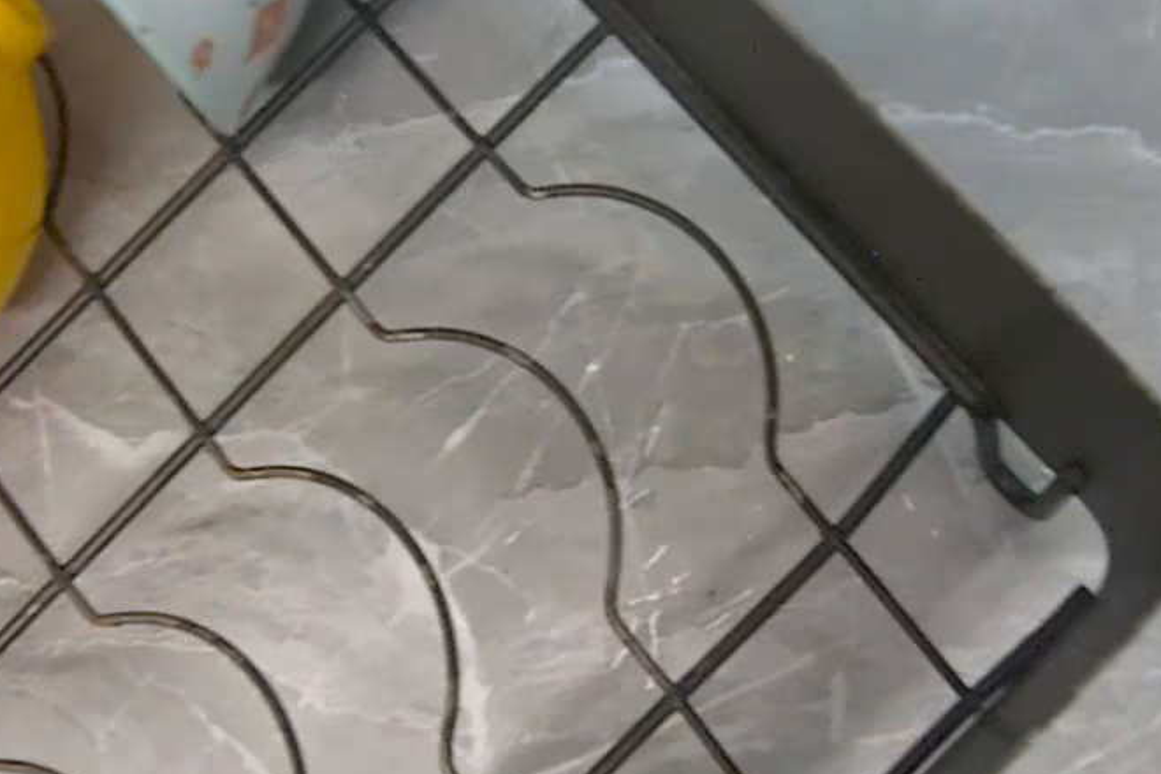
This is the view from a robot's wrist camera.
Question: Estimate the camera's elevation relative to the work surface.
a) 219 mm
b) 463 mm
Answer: a) 219 mm

